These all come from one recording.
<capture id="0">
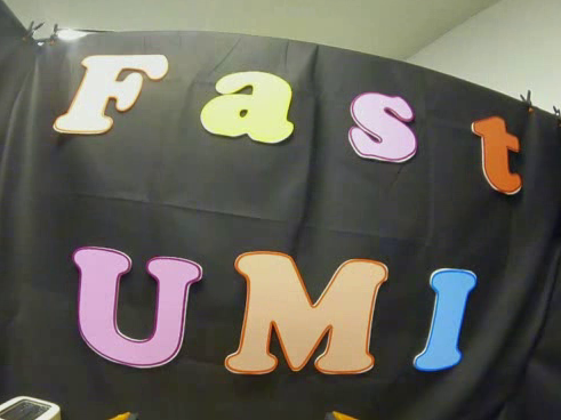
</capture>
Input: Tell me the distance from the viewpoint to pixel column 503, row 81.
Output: roughly 227.2 centimeters
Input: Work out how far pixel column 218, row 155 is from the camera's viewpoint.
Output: roughly 87.3 centimeters
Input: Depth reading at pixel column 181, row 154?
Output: roughly 86.4 centimeters
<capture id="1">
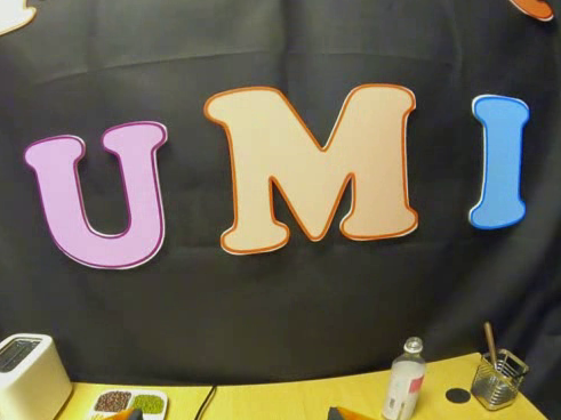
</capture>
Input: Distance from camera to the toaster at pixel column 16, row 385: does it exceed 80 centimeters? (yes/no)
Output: no
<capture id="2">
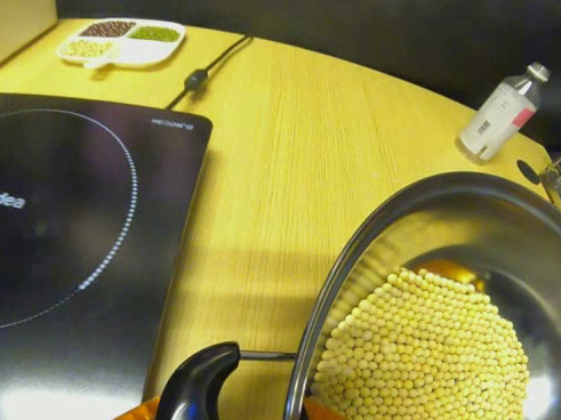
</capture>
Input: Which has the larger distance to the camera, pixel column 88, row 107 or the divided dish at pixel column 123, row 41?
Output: the divided dish at pixel column 123, row 41
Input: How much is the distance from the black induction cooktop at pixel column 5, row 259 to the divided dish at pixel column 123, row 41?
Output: roughly 37.0 centimeters
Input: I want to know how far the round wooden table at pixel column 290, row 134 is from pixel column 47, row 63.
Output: roughly 32.4 centimeters
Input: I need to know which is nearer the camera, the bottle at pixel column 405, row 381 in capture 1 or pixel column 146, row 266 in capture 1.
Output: the bottle at pixel column 405, row 381 in capture 1
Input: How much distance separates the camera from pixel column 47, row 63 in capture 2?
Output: roughly 36.0 centimeters
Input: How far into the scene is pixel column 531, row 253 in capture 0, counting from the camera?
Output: roughly 86.7 centimeters
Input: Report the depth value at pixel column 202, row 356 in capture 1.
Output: roughly 65.7 centimeters
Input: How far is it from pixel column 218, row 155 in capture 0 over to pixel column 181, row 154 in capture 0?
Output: roughly 9.3 centimeters
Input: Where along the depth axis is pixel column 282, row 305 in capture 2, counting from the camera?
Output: roughly 25.1 centimeters
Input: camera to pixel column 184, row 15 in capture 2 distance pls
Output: roughly 48.0 centimeters
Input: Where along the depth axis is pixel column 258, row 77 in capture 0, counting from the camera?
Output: roughly 101.3 centimeters
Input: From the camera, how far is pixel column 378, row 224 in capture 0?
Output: roughly 84.3 centimeters
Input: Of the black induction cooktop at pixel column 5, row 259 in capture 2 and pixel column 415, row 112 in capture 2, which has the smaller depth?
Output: the black induction cooktop at pixel column 5, row 259 in capture 2
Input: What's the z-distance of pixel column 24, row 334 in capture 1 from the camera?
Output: roughly 57.7 centimeters
